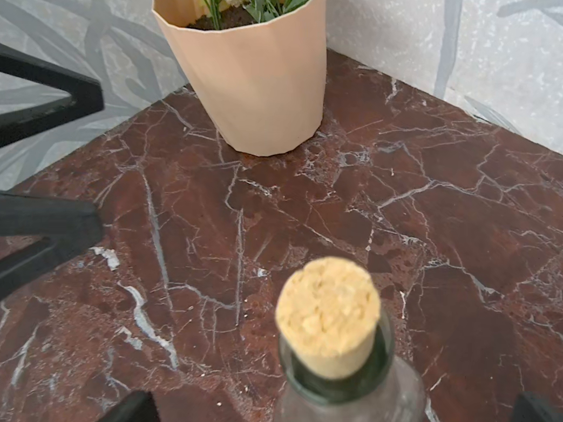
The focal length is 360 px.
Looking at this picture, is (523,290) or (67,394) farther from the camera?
(67,394)

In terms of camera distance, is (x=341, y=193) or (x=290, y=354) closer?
(x=290, y=354)

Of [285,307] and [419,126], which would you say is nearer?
[285,307]

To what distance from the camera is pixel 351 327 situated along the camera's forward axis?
3.00 inches

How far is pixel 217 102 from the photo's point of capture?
0.444 metres

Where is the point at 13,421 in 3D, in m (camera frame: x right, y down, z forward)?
(-0.240, 0.179, 0.377)

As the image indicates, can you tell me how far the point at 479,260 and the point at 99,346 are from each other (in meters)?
0.401

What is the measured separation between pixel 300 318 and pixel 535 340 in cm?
34.0

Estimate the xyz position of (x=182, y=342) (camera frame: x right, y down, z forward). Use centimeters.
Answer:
(-9.5, 12.2, 38.6)

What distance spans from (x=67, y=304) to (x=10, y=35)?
361 mm

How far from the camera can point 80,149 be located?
0.605m

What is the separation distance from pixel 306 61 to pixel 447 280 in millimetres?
274

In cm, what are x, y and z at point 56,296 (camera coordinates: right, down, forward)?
(-24.6, 8.8, 45.0)

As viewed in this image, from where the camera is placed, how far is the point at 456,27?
1.518ft

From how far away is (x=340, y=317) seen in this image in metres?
0.078

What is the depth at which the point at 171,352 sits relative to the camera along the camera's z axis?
38.3 centimetres

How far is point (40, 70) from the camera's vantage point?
0.656 feet

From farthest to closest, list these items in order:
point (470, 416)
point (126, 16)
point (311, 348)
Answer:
1. point (126, 16)
2. point (470, 416)
3. point (311, 348)

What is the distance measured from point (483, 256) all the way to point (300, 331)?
0.360 m

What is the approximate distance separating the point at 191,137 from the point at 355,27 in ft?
1.058

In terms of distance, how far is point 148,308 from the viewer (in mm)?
417

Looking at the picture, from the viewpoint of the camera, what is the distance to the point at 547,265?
34.7cm

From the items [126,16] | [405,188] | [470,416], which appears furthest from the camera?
[126,16]
